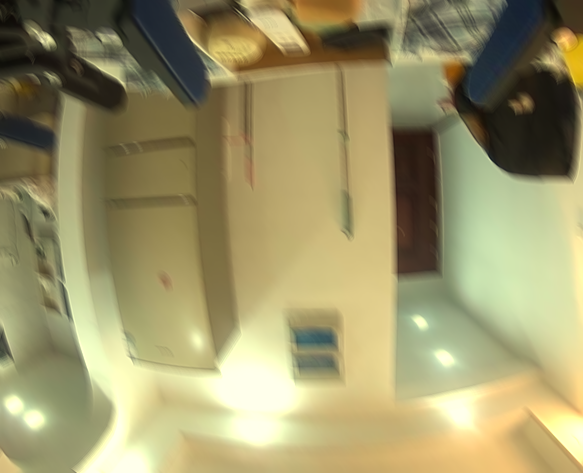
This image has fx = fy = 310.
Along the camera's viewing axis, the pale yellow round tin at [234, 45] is 1.0 ft out.
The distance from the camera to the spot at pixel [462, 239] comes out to 11.3 ft.
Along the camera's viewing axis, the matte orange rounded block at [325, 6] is 0.8 ft out.
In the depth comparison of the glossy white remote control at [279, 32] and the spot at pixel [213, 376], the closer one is the glossy white remote control at [279, 32].
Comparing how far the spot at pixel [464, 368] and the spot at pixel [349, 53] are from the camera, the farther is the spot at pixel [464, 368].
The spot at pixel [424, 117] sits 11.5 ft from the camera.
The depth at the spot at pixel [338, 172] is 5.5 ft.
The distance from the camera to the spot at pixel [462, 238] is 11.3 ft.
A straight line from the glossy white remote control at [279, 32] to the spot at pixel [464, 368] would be 9.3 ft long.
